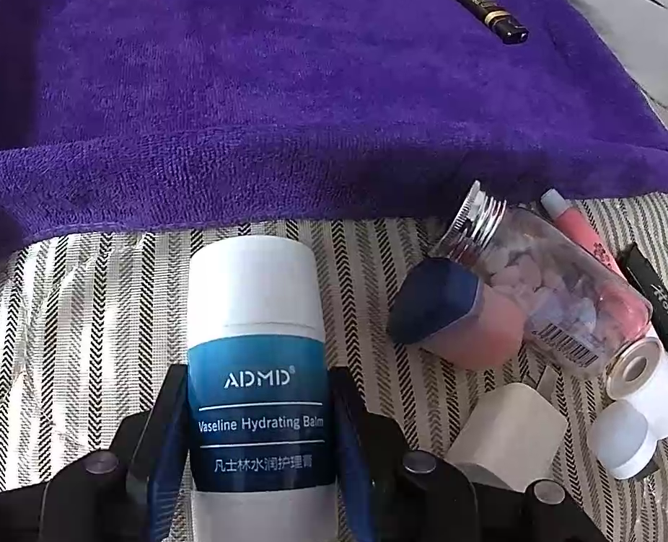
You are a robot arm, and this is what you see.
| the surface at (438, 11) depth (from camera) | 8.8 in |
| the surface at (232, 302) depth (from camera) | 3.9 in |
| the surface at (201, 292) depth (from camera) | 4.1 in |
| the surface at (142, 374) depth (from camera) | 4.7 in |
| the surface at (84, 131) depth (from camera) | 5.6 in |
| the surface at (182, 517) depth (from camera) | 4.2 in |
